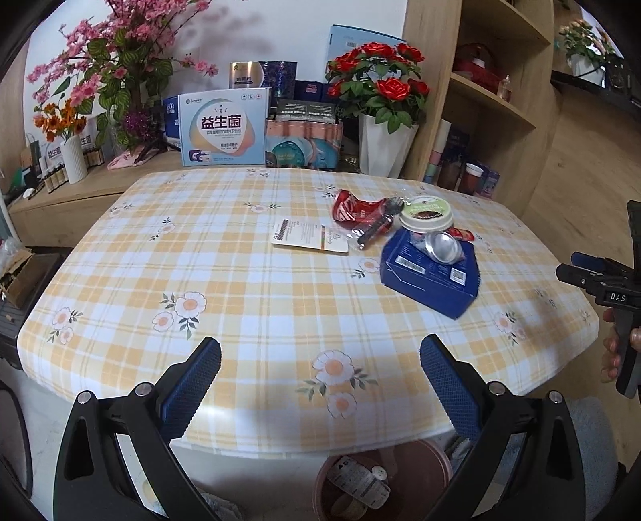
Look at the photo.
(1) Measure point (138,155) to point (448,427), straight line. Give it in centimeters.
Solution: Close to 112.5 centimeters.
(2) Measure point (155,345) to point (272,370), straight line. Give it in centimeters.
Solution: Close to 13.0 centimeters.
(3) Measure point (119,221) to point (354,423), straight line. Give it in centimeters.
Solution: Close to 50.8 centimeters.
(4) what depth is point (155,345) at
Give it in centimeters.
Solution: Maybe 20.9 centimeters.
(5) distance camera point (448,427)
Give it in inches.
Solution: About 7.6 inches from the camera.
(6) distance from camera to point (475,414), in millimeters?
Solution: Close to 55 millimeters.
